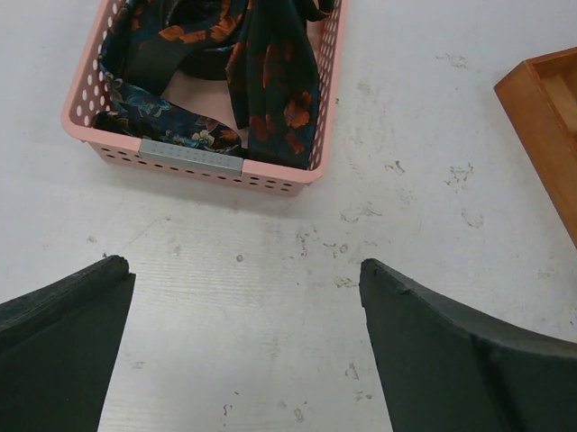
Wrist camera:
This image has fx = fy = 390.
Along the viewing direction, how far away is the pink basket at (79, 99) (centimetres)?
About 29.8 cm.
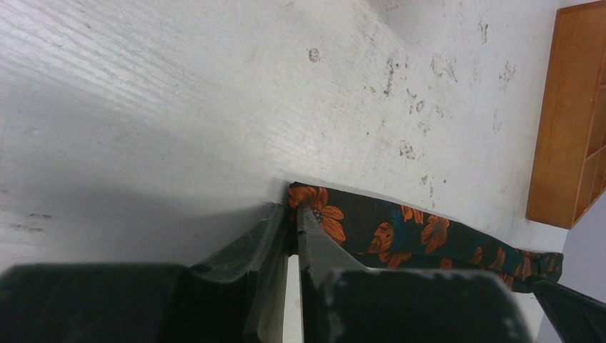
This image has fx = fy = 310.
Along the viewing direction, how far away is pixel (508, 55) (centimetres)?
About 29.2 cm.
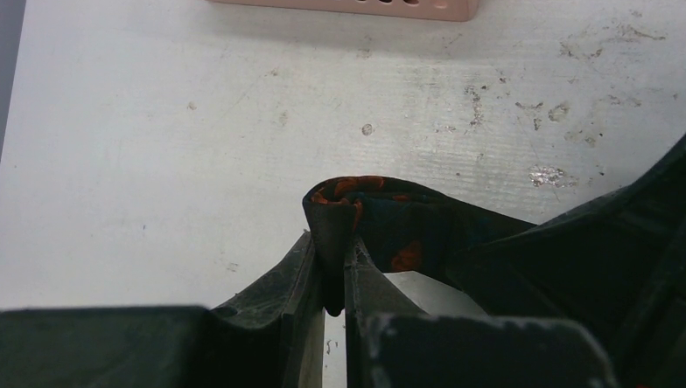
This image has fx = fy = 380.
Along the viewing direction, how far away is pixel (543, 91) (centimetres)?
About 18.9 cm.
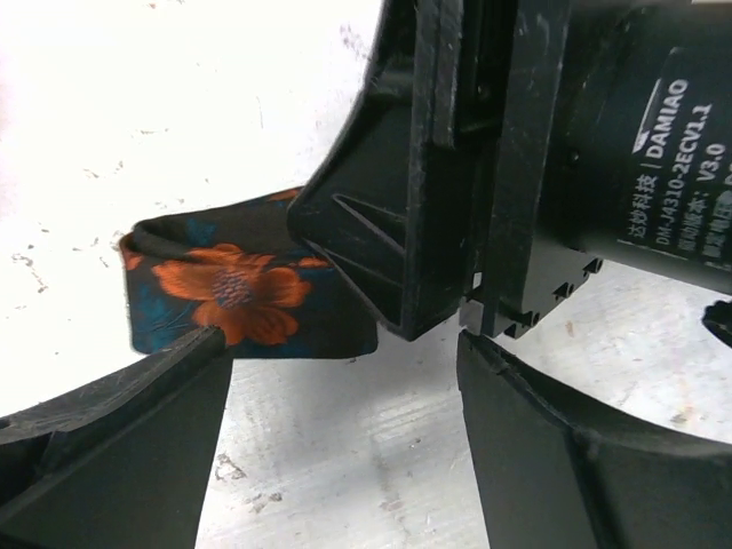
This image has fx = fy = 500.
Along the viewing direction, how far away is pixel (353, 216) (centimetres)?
About 15.2 cm.
